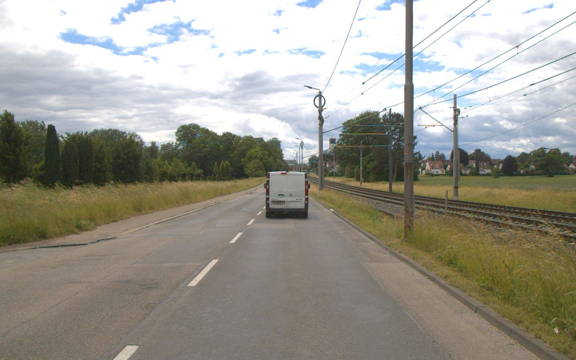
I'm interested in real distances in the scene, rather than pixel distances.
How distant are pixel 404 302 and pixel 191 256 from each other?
5913 millimetres

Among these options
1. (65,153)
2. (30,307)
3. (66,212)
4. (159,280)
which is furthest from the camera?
(65,153)

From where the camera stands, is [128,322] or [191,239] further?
[191,239]

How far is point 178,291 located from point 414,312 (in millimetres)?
3339

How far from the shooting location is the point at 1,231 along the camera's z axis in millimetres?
14890

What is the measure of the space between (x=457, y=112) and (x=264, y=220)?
2933 centimetres

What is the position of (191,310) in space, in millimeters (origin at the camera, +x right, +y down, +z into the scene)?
(-1167, 1510, 6797)

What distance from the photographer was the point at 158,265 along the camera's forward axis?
429 inches

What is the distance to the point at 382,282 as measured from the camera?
8704mm

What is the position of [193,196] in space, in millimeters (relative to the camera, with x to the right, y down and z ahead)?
(-6995, 1208, 41587)

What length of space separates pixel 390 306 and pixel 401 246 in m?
5.20

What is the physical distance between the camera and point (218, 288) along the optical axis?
8.25m

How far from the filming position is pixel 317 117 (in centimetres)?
4667

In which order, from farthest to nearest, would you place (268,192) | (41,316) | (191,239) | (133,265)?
1. (268,192)
2. (191,239)
3. (133,265)
4. (41,316)

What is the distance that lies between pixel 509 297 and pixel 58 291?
633 cm

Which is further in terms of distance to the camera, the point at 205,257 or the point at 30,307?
the point at 205,257

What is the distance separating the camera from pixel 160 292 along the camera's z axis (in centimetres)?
785

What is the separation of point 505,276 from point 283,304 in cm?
309

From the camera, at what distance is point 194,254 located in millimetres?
12280

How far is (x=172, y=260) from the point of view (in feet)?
37.5

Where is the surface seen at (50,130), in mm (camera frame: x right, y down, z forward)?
(-15814, -3143, 37665)

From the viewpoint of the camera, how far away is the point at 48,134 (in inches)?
1477
